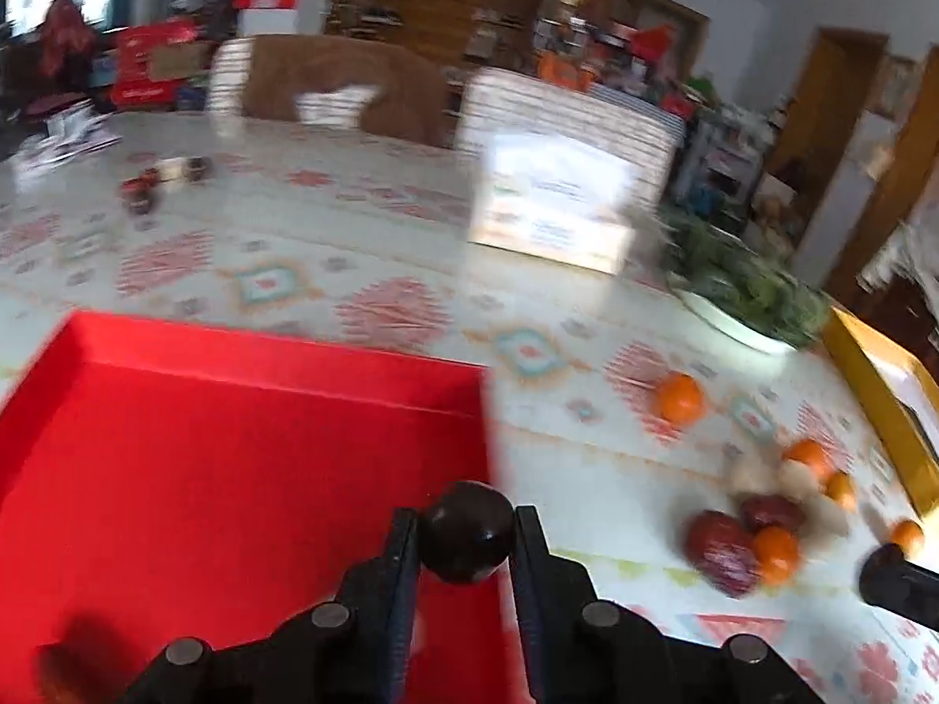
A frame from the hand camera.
A gripper closing on the dark chestnut at column 469, row 526 needs an opening of about 0.027 m.
The distance between the lens and the gold box at column 851, row 341 is 0.436 m.
The distance from the dark chestnut at column 469, row 526 to the red tray at column 171, row 480 is 0.147 m.
